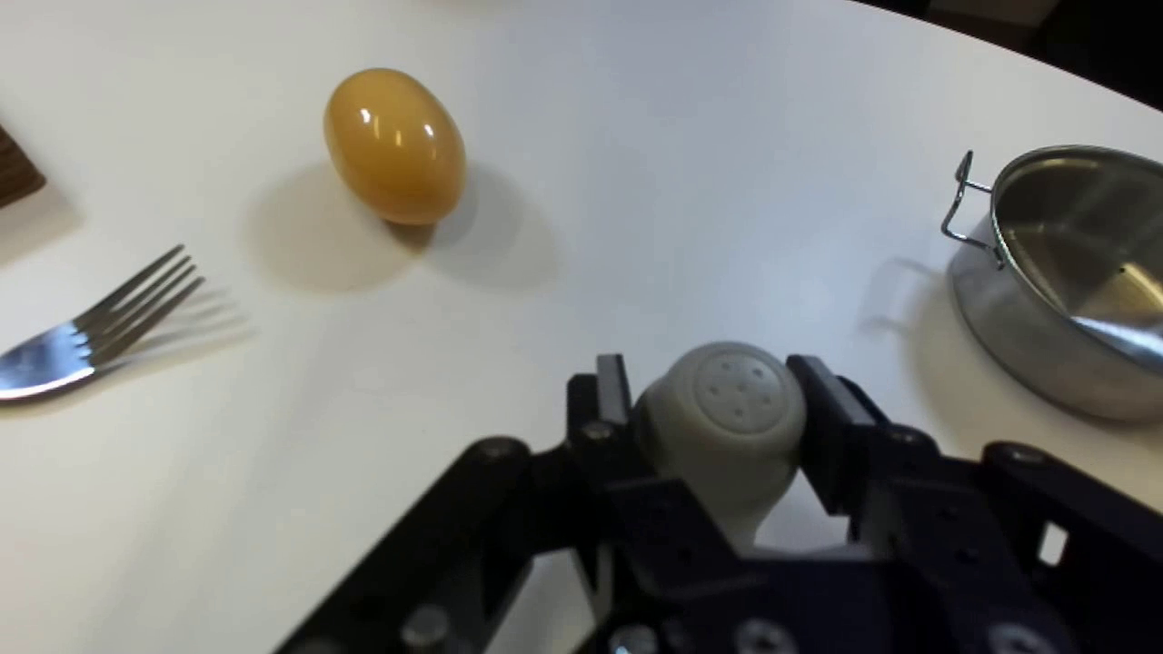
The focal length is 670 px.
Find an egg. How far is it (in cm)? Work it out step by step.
Pixel: (389, 128)
Endpoints: (340, 83), (452, 210)
Apparent size = √((452 − 340)² + (210 − 83)²) = 169 px
Physical size ≈ 5.6 cm
Depth = focal length × physical size / apparent size = 670 × 5.6 / 169 = 22.2 cm
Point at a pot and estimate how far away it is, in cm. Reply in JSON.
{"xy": [1056, 266], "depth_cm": 25.5}
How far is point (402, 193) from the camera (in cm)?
21.5
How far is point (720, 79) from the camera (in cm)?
30.8
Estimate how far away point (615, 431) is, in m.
0.13
